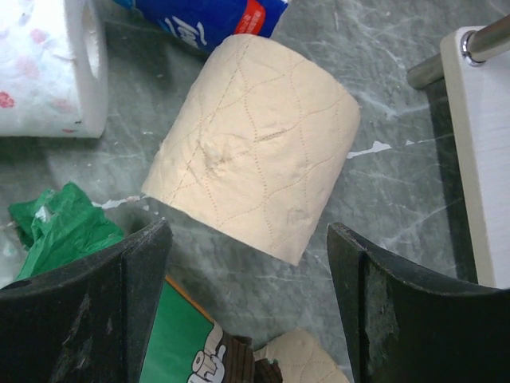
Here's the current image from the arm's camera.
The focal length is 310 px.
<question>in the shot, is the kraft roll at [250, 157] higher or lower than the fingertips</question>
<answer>Higher</answer>
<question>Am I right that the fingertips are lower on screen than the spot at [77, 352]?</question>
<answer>No</answer>
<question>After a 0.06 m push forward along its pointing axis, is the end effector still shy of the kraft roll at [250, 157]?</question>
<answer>No</answer>
